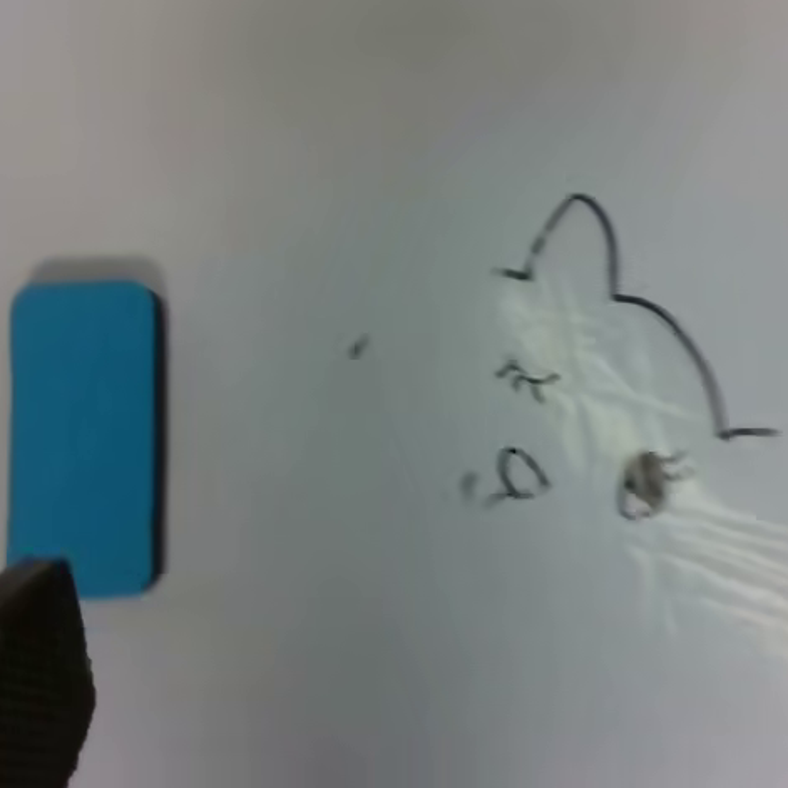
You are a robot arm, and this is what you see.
Prompt: Tell me how far into the scene the eraser at pixel x=86, y=434 sits, measured from the camera. A rough figure will do.
Response: 13 inches.

Prompt: Gripper aimed at the notes at pixel x=534, y=382, within 1 inch?
Response: No.

Prompt: Tell me the distance from the viewpoint to the notes at pixel x=534, y=382. A rough figure will do.
Response: 14 inches.

Prompt: Side offset from my fingertips to the eraser at pixel x=86, y=434? A rough figure will do.
Response: Left: 5 inches.

